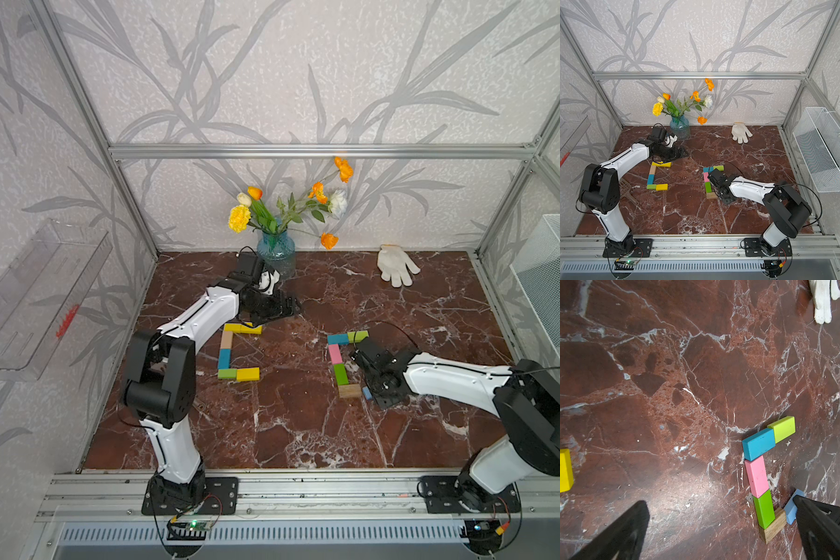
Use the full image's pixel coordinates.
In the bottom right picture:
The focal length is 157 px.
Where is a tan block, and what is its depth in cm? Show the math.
Position in the image: (772, 527)
Endpoints: (762, 539), (785, 512)
Size in the image = √((785 - 762)² + (539 - 512)²) = 35 px
True size ≈ 6.3 cm
Distance from the camera = focal length × true size / size in the image = 157 × 6.3 / 35 = 28.3 cm
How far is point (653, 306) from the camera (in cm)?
16.6
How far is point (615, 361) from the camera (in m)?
0.15
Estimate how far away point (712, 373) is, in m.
0.21
